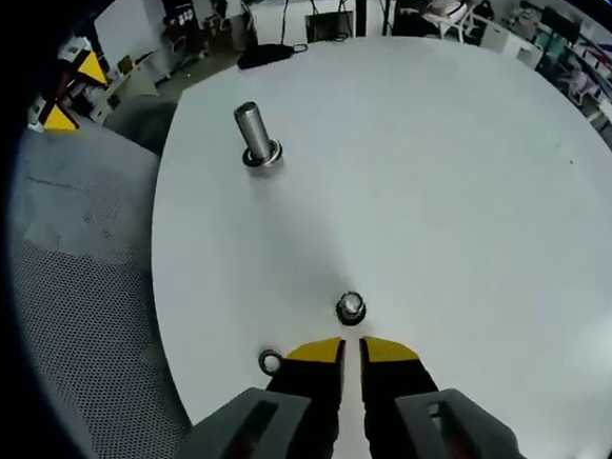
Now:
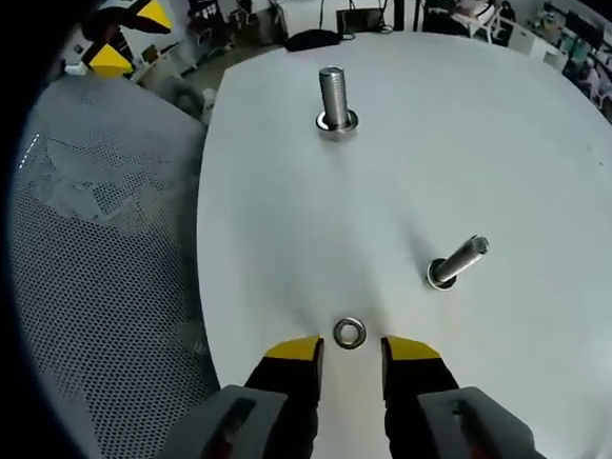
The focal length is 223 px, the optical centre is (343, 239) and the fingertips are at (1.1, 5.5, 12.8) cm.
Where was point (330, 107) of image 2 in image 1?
[251, 143]
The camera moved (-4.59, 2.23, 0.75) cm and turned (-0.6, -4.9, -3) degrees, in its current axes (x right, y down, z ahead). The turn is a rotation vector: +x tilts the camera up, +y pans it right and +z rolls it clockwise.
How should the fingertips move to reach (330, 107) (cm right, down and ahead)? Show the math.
Same point in image 1: (251, 143)
Lens distortion: too large to triangulate
Depth by eye ≈ 15.7 cm
Right of the camera ≈ -1.1 cm
Down from the camera ≈ -10.6 cm
From the fingertips = (right, down, depth) − fingertips = (-1.1, -10.6, 15.7) − (1.1, 5.5, 12.8) = (-2.2, -16.1, 2.9) cm
Between the fingers? no
